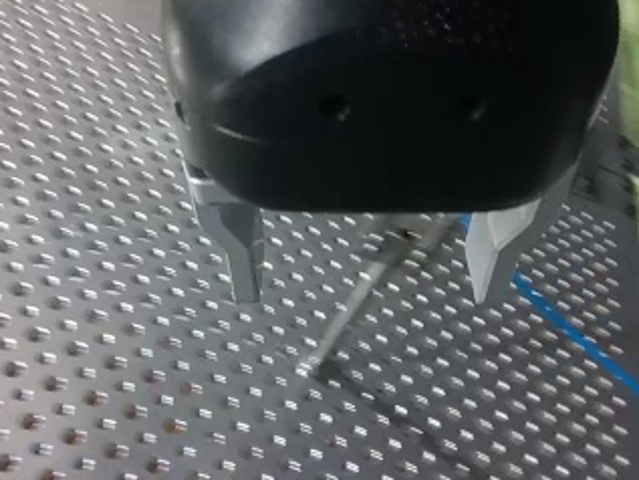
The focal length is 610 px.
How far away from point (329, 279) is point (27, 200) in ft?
0.587

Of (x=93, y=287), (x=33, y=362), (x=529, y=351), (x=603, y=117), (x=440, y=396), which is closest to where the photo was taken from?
(x=33, y=362)

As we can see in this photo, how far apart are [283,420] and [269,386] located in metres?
0.020

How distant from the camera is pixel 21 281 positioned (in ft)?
1.045

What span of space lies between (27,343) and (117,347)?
42mm

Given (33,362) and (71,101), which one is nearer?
(33,362)

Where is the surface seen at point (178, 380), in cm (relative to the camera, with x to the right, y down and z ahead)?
(-7.2, 7.1, 31.1)

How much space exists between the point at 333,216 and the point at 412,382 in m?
0.121

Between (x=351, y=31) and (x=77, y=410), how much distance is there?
26.9 cm

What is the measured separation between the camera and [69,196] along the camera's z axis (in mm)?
358

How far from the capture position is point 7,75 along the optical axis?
0.399m

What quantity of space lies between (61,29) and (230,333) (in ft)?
0.861

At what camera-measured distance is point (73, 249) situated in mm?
338

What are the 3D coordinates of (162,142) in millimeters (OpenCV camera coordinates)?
(-103, -64, 403)

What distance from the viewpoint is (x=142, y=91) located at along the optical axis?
42.6 centimetres

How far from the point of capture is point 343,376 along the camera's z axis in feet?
1.114

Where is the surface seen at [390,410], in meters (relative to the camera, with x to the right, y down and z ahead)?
(0.039, 0.094, 0.335)

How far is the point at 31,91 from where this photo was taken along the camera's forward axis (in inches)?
15.66

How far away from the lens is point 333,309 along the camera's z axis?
367 millimetres

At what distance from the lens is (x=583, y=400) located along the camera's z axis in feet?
1.239

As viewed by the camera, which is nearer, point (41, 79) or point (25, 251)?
point (25, 251)

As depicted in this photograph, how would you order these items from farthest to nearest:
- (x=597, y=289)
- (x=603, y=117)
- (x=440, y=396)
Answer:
(x=603, y=117) → (x=597, y=289) → (x=440, y=396)
